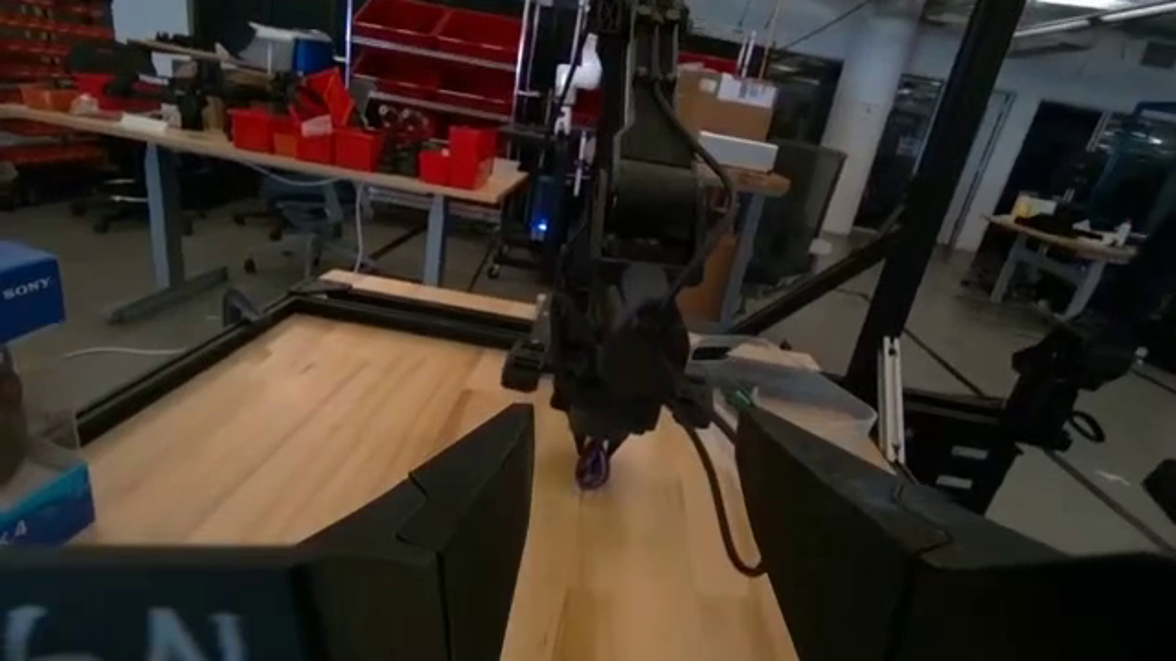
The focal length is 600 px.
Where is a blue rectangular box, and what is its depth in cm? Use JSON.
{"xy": [30, 272], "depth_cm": 31.1}
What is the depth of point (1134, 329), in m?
0.716
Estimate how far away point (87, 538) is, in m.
0.368
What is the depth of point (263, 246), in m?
3.569
